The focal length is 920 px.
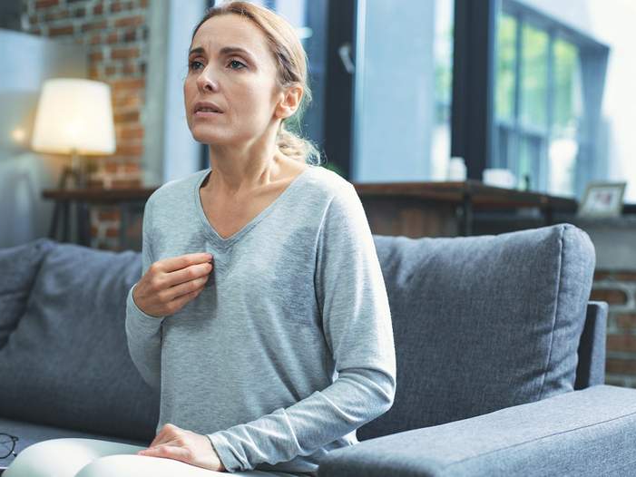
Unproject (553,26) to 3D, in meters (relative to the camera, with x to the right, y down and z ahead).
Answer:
(0.99, -0.89, 3.86)

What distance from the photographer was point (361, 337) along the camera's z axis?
54.2 inches

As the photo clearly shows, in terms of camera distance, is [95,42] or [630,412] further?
[95,42]

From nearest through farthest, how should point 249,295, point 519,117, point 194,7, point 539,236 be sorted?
point 249,295 < point 539,236 < point 519,117 < point 194,7

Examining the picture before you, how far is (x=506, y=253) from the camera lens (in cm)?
172

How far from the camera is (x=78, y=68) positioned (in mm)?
4865

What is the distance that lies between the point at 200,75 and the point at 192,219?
0.25 metres

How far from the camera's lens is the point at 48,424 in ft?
7.11

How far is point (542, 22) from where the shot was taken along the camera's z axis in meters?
3.89

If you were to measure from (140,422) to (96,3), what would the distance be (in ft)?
11.3

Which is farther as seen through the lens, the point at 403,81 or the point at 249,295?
the point at 403,81

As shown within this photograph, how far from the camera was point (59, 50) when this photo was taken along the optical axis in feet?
15.6

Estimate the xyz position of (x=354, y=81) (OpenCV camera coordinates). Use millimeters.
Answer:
(169, -732, 4293)

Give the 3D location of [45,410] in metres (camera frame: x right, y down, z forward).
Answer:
(-0.63, 0.40, 2.14)

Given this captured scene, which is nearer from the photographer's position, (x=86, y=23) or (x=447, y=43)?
(x=447, y=43)

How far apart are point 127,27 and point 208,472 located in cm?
389

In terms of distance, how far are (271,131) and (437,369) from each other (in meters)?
0.54

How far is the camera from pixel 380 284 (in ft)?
4.72

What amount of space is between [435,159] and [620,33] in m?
0.95

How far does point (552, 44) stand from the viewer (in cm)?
386

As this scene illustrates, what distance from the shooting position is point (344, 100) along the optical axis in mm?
4308

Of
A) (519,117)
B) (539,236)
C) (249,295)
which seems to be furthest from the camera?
(519,117)

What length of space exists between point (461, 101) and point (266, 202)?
8.52 feet
